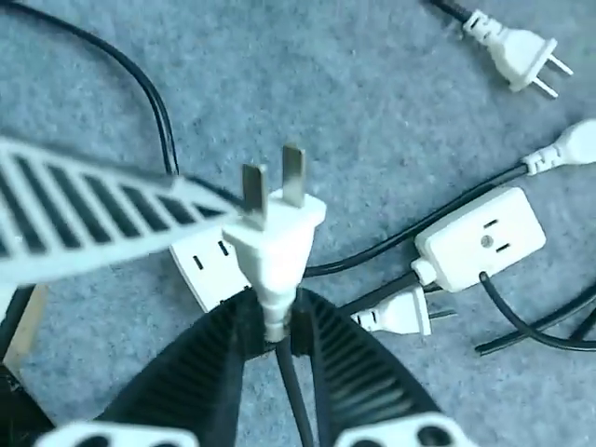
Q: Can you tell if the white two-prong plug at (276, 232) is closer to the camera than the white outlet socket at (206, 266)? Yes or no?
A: Yes
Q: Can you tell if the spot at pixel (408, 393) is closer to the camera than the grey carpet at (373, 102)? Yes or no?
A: Yes
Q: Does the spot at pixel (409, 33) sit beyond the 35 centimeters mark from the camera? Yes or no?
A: No
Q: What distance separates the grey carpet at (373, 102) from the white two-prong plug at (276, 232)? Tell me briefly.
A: Somewhere around 12.0 centimeters.
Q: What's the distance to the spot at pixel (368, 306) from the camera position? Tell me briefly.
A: I'd estimate 18.7 centimeters.
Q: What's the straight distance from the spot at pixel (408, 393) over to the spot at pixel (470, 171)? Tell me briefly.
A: Around 13.7 centimeters.
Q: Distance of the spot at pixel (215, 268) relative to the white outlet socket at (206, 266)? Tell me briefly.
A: It comes to 0.4 centimeters.
